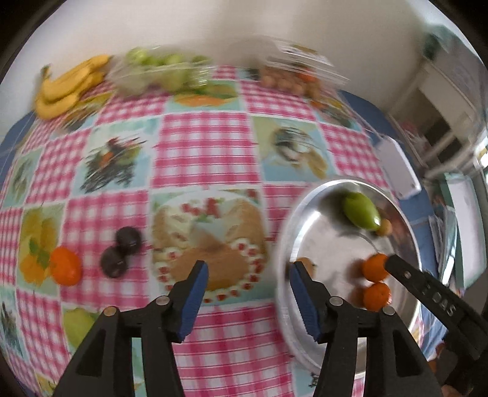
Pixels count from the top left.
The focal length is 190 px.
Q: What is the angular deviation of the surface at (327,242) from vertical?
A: Roughly 87 degrees.
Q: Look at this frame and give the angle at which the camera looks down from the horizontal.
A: Roughly 62 degrees.
